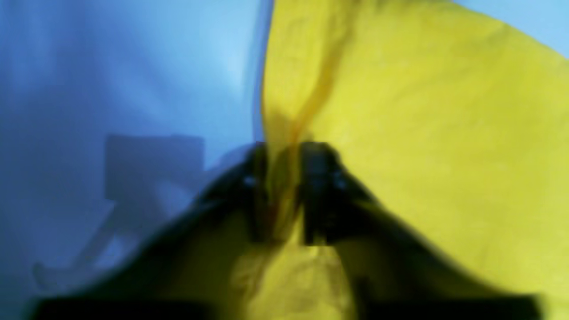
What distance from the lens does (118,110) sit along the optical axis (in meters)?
0.115

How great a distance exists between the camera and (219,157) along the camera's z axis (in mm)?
115

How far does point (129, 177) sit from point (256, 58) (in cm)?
8.3

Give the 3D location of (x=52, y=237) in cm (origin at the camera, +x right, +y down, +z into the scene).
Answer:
(-11.5, 3.6, 11.5)

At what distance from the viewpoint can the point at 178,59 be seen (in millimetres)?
115

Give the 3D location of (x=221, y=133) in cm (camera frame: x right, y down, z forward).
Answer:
(-3.2, -1.4, 11.5)

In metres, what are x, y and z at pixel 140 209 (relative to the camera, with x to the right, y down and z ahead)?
(-0.072, 0.023, 0.116)

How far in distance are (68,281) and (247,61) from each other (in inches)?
5.45

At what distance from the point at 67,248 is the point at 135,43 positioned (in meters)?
0.105

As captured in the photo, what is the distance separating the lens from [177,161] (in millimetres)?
115

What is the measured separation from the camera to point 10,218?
0.115m

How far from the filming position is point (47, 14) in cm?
11.4

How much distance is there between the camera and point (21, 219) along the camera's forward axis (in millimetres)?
115

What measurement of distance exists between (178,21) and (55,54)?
0.204ft

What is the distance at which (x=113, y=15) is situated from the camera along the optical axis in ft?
0.373

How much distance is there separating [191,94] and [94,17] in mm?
59

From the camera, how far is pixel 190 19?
11.4 cm

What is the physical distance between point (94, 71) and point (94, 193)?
0.059 meters
